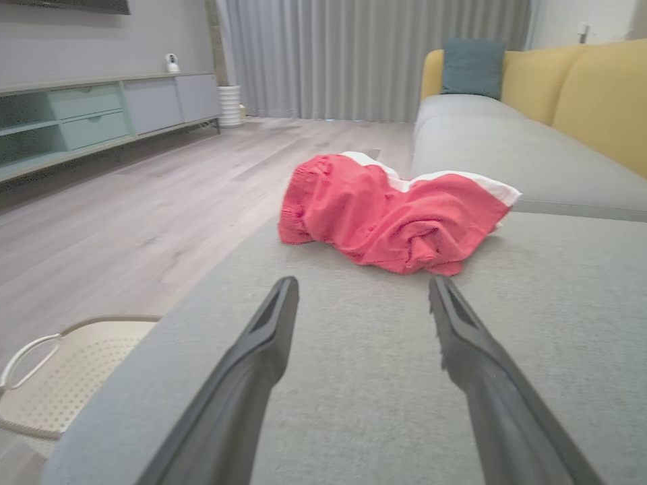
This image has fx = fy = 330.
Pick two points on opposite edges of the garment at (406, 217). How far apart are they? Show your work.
Physical size ≈ 23.6 cm
Edge pixels: (284, 195), (488, 233)
Apparent size = √((488 - 284)² + (233 - 195)²) = 208 px
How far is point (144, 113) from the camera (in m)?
2.112
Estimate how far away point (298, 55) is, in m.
3.562
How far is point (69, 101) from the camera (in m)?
1.638
